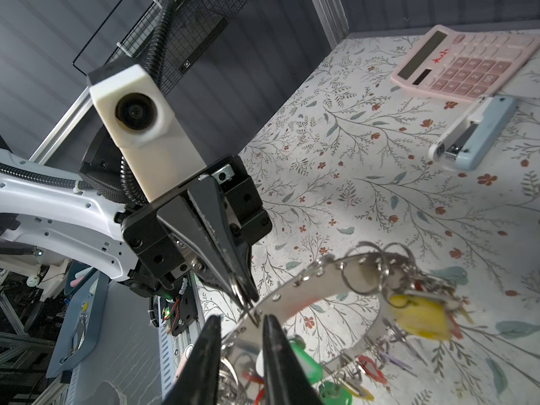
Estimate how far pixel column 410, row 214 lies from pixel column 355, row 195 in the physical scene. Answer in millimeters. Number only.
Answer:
86
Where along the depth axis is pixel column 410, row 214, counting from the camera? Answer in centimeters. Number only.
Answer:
34.7
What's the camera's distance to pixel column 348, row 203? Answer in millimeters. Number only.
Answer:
408
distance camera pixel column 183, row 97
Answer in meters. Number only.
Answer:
0.613
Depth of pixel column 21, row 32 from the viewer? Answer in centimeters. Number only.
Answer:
40.5
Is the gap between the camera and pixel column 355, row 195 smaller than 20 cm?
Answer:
no
